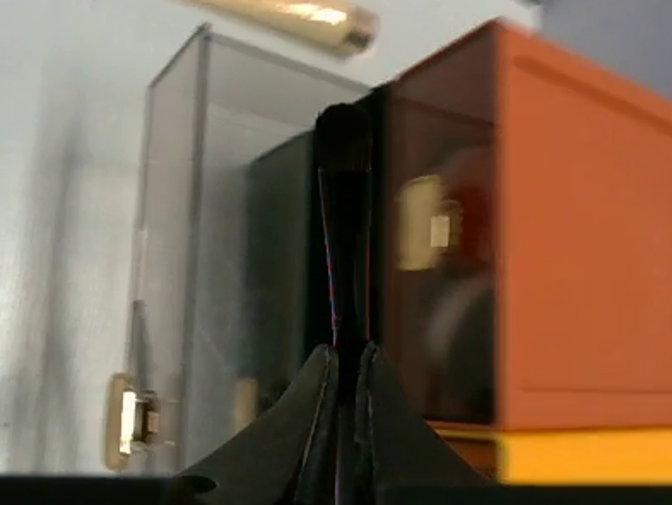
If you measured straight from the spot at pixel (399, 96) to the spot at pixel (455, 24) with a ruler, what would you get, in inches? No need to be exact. 12 in.
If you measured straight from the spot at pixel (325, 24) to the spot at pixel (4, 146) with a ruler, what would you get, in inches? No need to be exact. 9 in.
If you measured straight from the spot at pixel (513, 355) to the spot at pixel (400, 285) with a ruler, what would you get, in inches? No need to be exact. 3 in.
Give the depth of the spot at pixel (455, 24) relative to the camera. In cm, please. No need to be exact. 60 cm.
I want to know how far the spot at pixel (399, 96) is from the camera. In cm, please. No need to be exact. 32 cm.
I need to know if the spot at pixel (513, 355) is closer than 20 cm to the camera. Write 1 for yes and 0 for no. 0
